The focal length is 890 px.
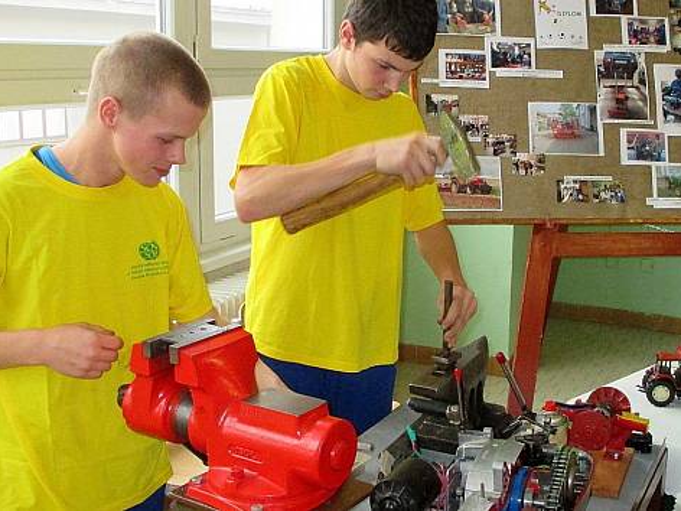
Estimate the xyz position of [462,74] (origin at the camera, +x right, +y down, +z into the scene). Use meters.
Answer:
(0.36, -0.53, 2.58)

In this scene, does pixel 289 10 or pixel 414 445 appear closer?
pixel 414 445

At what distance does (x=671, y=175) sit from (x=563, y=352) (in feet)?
7.18

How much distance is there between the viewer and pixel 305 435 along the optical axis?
101 centimetres

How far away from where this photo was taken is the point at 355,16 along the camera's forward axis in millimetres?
1511

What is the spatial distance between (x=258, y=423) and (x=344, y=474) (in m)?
0.12

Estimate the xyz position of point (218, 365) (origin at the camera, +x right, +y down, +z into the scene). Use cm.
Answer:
(-15, 13, 107)

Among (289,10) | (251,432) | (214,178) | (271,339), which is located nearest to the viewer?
(251,432)

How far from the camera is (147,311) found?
1.45 m

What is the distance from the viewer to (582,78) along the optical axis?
2.59 metres

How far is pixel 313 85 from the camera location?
1640 mm

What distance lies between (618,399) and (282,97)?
79 centimetres

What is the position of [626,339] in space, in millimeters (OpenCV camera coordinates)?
(1608, 474, 4904)

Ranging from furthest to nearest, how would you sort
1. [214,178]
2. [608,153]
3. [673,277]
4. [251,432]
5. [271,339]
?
1. [673,277]
2. [214,178]
3. [608,153]
4. [271,339]
5. [251,432]

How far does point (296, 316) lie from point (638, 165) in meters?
1.40

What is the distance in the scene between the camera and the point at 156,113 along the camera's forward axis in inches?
53.6

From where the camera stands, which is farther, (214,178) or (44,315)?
(214,178)

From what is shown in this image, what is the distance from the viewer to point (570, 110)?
2581mm

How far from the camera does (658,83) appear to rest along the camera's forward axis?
2631mm

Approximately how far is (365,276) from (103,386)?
54 cm

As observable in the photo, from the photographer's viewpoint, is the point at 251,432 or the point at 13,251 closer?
the point at 251,432

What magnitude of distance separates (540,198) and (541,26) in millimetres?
511

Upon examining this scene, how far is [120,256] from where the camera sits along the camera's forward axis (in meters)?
1.40
